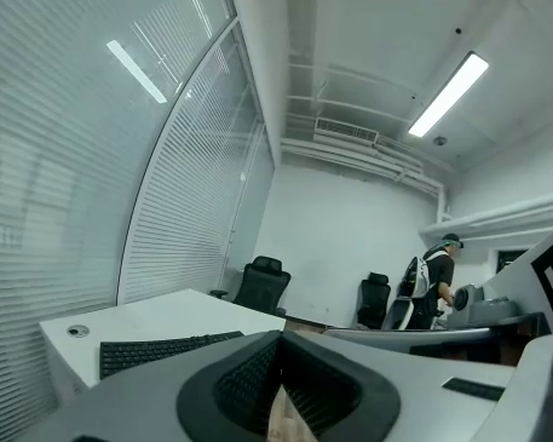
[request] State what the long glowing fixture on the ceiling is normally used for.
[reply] It is used to light up the room.
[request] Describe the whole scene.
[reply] This is a wide, distorted view of an office-like room with white walls, exposed pipes near the ceiling and a glass partition with blinds on the left. Pale desks fill the lower part of the view, with black office chairs behind them. A person in dark clothes and a cap stands on the right, carrying a bag on their back.
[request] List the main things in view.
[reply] Desks, keyboard, office chairs, person, blinds, ceiling light, pipes
[request] How far from the camera would you say the spot at (238, 115) is? (in m)
[reply] Estimated at 1.28 m.
[request] The keyboard at (163, 351) is how far from the camera? (in m)
[reply] Somewhere near 0.35 m.
[request] What's the distance to the desk at (137, 315) from the camera position? (in m)
[reply] The desk at (137, 315) sits about 0.49 m away.
[request] The desk at (137, 315) is how far from the keyboard at (163, 351)? (in m)
[reply] Roughly 0.25 m.
